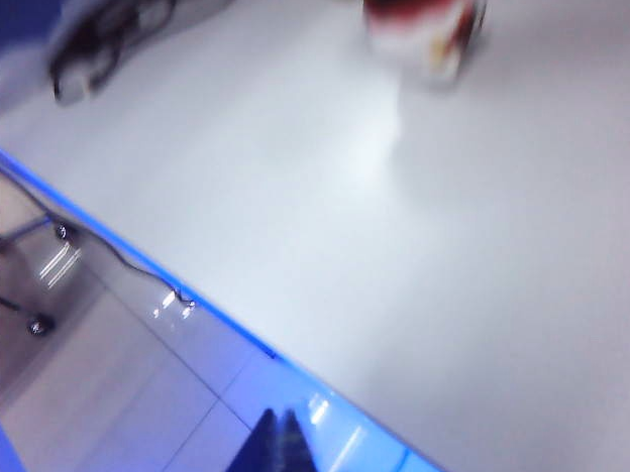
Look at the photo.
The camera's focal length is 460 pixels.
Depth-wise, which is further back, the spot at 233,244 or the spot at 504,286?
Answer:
Probably the spot at 233,244.
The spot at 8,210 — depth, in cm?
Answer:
Depth: 180.7 cm.
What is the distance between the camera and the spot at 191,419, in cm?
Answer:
About 100.1 cm from the camera.
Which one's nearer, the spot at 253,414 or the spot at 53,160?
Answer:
The spot at 53,160, by the look of it.
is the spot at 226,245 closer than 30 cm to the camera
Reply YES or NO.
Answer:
YES
